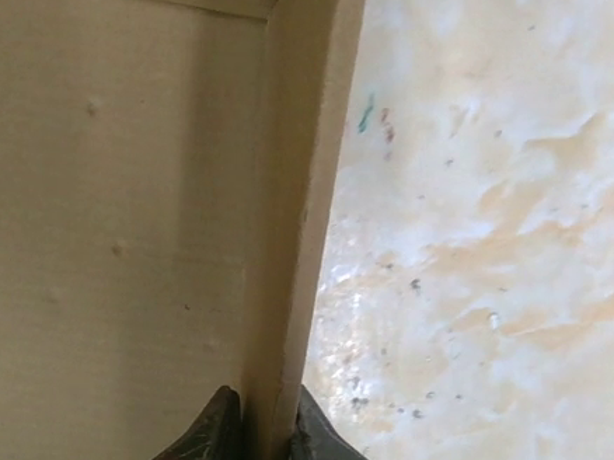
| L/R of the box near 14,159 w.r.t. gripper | left |
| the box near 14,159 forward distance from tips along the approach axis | 54 millimetres |
